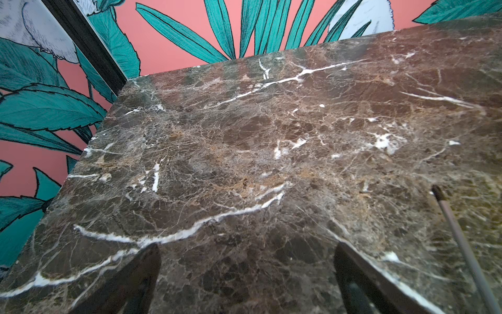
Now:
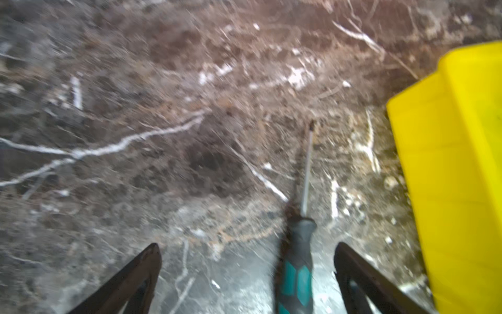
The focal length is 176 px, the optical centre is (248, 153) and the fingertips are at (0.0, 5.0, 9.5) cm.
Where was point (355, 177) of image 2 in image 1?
out of view
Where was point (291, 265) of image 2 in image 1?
out of view
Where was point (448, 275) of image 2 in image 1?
out of view
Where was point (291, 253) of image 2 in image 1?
out of view
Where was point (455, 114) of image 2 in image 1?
out of view
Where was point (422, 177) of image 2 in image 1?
out of view
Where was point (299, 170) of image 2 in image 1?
[449, 264]
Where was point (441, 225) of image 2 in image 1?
out of view
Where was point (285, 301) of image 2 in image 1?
out of view
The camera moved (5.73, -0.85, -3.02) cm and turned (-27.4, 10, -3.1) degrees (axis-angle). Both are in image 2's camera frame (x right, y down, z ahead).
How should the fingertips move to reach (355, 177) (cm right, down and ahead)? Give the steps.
In image 1: out of view, so can't triangulate
Depth by eye ≈ 20.1 cm
Right of the camera ≈ 12.3 cm
Down from the camera ≈ 2.5 cm
From the fingertips = (right, down, depth) - fingertips = (12.3, 2.5, 20.1) - (0.0, 5.0, 9.5) = (12.3, -2.5, 10.6) cm
Between the fingers? no
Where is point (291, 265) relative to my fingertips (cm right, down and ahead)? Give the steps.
In image 1: out of view, so can't triangulate
Depth by eye ≈ 16.0 cm
Right of the camera ≈ 3.9 cm
Down from the camera ≈ 9.5 cm
From the fingertips = (right, down, depth) - fingertips = (3.9, 9.5, 16.0) - (0.0, 5.0, 9.5) = (3.9, 4.5, 6.5) cm
Between the fingers? no
